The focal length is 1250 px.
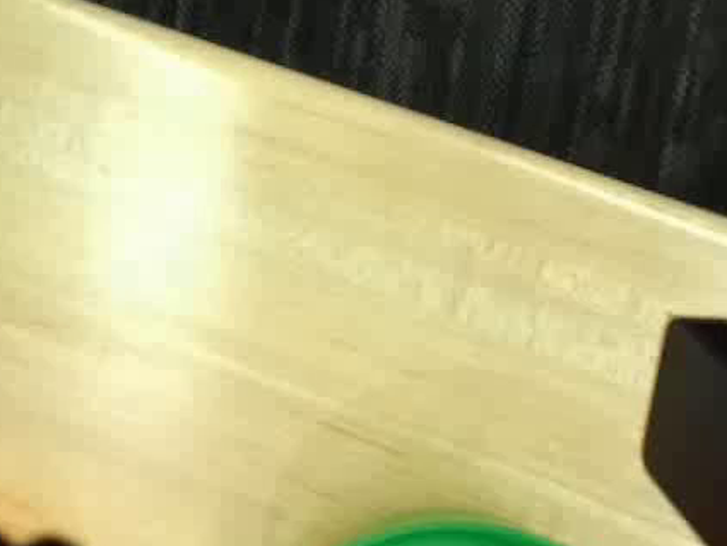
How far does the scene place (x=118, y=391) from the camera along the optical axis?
1.265 feet

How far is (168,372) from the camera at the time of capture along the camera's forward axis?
15.15 inches

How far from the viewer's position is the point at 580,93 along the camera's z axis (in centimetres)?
117.5

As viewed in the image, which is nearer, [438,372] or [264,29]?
[438,372]

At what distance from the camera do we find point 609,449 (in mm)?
389

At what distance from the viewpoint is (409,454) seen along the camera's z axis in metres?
0.389

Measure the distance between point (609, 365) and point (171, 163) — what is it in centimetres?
13.9

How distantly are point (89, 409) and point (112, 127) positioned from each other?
89 millimetres

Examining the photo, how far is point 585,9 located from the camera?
116.5cm

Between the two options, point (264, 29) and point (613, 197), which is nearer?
point (613, 197)

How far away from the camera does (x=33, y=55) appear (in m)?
0.370

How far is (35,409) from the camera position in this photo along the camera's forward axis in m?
0.386

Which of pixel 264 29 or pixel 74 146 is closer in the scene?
pixel 74 146

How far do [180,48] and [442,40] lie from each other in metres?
0.820

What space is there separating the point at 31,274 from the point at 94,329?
0.086 ft

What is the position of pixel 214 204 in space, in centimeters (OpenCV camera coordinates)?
(-4.5, -2.1, 37.7)

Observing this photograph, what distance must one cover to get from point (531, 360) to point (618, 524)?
0.177 ft

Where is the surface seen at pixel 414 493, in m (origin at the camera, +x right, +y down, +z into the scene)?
(0.014, 0.066, 0.391)

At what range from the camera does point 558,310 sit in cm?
38.3

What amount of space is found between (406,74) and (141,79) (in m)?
0.820

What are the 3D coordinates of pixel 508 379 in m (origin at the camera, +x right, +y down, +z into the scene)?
(0.040, 0.031, 0.386)
